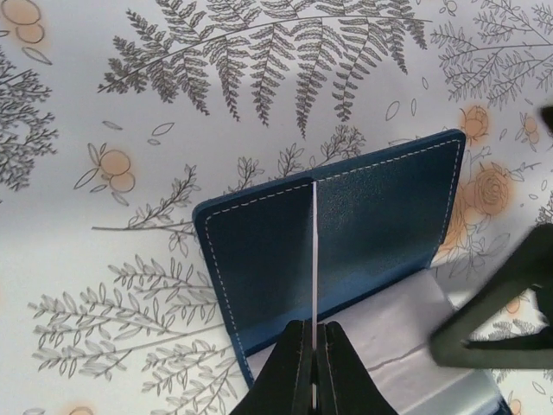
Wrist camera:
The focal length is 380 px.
Pixel (x=12, y=247) lies at roughly fourteen centimetres from the camera.
Of pixel (x=416, y=285) and pixel (x=371, y=243), the shallower in depth is pixel (x=371, y=243).
Along the camera's viewing axis, pixel (x=79, y=291) is fourteen centimetres out.
The actual distance between pixel (x=12, y=247) and pixel (x=371, y=243) is close to thirteen centimetres.
